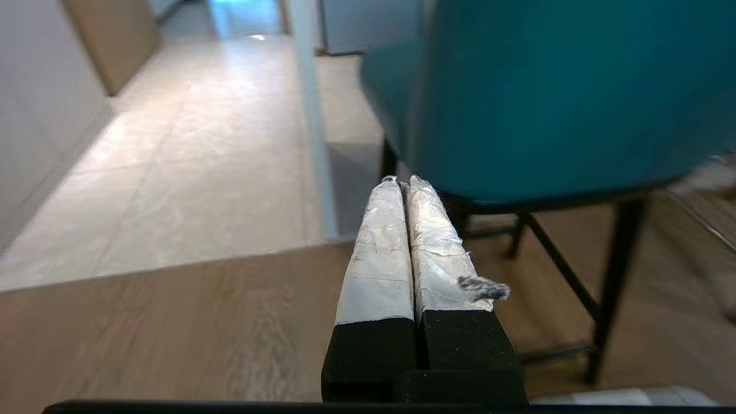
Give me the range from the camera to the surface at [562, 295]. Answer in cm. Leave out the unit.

95.4

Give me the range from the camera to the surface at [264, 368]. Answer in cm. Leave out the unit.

83.2

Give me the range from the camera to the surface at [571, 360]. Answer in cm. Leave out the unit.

82.2

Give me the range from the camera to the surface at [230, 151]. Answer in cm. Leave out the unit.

152.9

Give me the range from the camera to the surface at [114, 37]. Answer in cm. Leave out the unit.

202.5

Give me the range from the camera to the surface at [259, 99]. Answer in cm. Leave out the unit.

190.5

